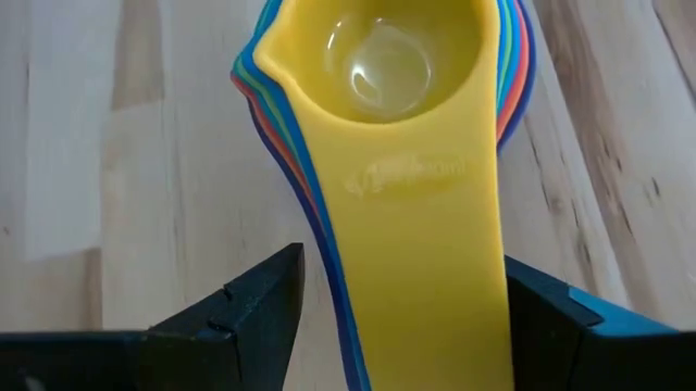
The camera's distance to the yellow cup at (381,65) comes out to 0.083 meters.
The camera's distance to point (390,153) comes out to 0.066 meters.
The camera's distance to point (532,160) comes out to 0.145 meters.
